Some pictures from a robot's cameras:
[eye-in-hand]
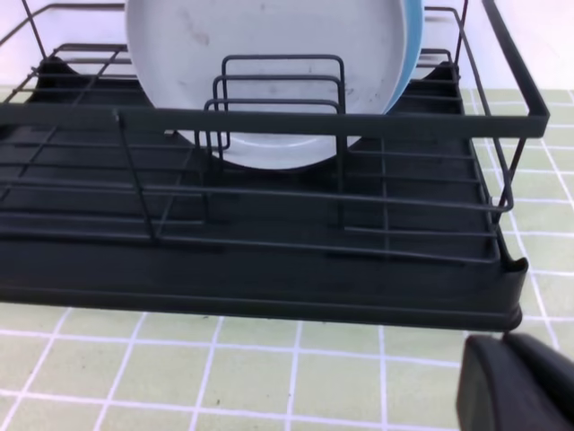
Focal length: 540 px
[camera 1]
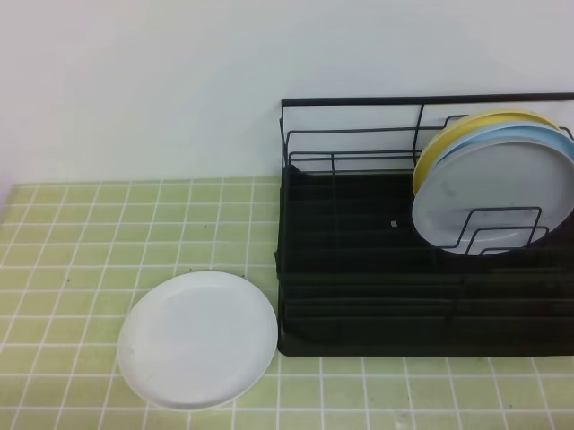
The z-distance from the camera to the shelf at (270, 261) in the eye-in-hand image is 339 mm.
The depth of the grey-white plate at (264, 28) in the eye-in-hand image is 378 mm.
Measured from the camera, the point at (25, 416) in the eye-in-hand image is 269 mm away.
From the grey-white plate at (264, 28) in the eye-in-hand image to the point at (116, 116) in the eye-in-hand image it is 153 mm.
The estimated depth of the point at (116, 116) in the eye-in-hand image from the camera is 271 mm.
